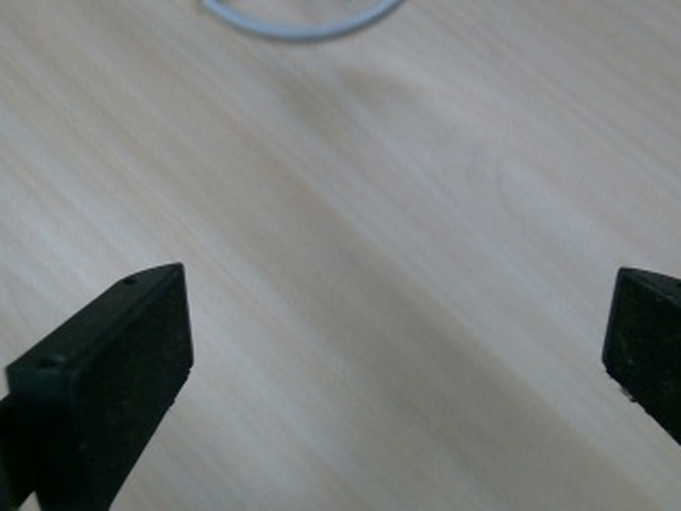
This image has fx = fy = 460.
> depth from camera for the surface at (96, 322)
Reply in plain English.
I'd say 3 in.
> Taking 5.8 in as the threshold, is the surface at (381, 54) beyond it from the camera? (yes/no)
yes
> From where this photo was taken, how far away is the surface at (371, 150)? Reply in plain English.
That's 8 in.
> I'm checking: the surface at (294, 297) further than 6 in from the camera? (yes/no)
yes
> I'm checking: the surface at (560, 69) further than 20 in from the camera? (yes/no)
no
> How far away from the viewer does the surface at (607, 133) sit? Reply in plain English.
Roughly 8 in.
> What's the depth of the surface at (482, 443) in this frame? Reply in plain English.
The camera is 8 in from the surface at (482, 443).
